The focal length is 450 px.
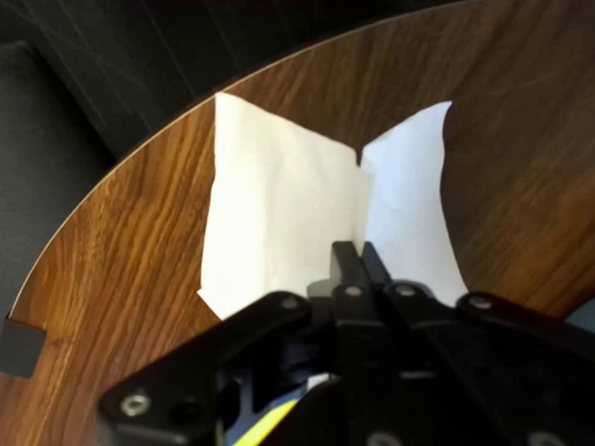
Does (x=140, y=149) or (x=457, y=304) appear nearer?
(x=457, y=304)

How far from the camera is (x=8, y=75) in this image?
3.051ft

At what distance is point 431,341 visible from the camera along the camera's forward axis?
0.101 metres

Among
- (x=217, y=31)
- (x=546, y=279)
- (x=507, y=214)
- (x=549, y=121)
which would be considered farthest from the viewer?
(x=217, y=31)

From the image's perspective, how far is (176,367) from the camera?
0.093 meters

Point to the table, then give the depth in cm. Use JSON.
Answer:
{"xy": [116, 248], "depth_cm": 27.4}

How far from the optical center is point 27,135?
3.078ft

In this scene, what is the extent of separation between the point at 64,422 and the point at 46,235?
754 mm

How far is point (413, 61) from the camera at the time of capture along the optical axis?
237mm

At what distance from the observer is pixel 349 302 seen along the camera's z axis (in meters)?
0.123

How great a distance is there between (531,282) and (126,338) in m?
0.276

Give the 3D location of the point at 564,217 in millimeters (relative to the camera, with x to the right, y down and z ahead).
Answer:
(163, -4, 290)

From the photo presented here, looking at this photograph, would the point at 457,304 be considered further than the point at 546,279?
No

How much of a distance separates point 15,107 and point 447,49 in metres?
0.975

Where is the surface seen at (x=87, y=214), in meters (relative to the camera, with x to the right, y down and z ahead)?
(-0.124, -0.005, 0.261)

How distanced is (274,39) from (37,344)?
1059 millimetres

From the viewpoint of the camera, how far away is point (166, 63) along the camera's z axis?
1197 millimetres

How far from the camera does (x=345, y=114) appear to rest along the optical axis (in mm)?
246
